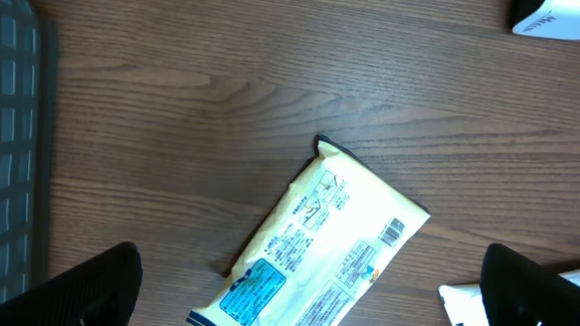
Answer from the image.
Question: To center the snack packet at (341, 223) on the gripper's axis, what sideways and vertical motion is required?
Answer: You'd move 1.4 inches right and 5.3 inches down.

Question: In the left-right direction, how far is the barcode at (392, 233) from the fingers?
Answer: 3.2 inches right, approximately.

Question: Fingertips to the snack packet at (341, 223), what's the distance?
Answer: Around 9.0 inches, I'd say.

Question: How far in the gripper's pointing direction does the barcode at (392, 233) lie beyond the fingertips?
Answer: Around 6.7 inches forward.

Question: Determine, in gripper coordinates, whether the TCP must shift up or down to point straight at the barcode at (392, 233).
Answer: It's down.

